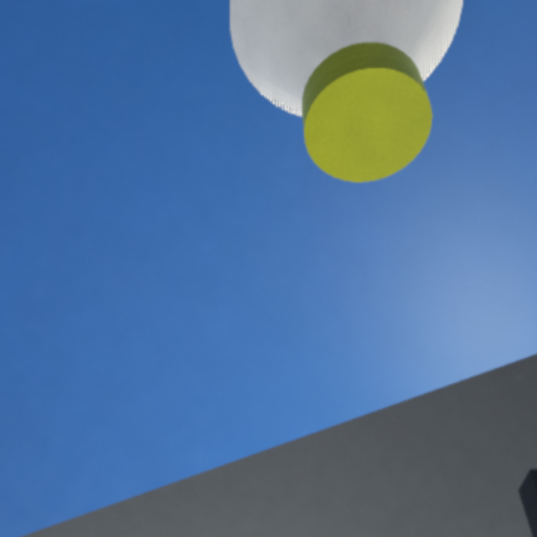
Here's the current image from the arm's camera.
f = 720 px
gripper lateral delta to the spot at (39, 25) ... Left 10 cm
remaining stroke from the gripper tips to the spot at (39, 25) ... 31 cm
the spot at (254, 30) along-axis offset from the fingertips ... 15 cm
